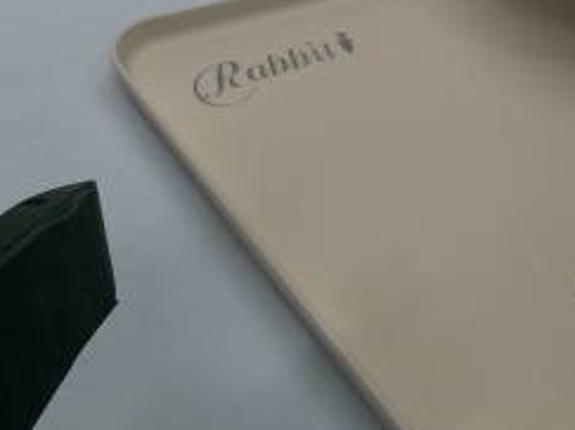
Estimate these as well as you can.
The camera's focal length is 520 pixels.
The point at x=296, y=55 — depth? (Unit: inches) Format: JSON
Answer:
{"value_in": 11.1}
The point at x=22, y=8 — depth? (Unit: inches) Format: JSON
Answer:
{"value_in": 11.4}
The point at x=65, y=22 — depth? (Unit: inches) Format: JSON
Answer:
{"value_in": 11.2}
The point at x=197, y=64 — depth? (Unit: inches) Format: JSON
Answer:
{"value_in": 10.5}
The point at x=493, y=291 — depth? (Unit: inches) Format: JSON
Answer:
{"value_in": 7.6}
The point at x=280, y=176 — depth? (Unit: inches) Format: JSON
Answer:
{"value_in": 8.8}
